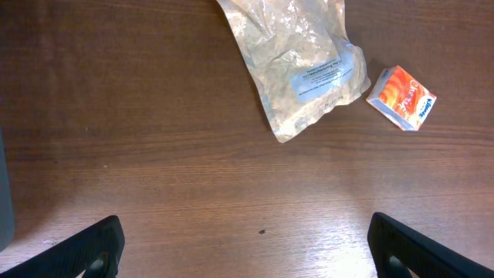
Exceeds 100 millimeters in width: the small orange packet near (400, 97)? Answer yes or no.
no

